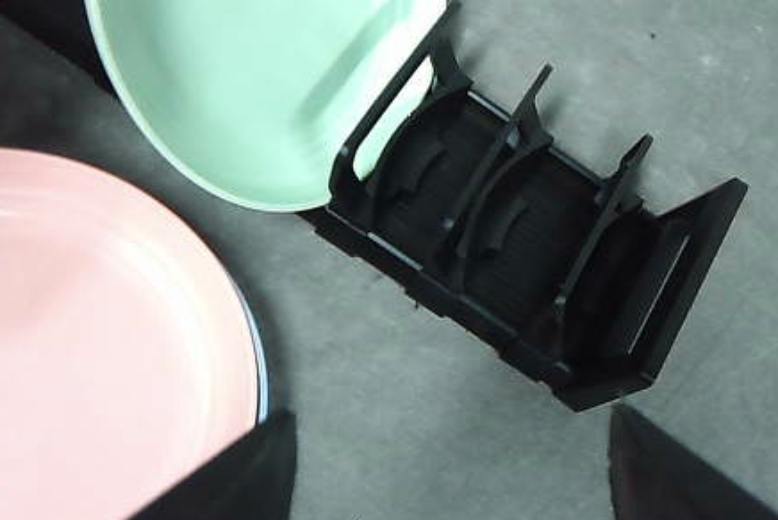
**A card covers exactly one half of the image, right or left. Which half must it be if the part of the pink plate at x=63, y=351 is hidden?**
left

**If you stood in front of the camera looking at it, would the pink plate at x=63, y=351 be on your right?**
yes

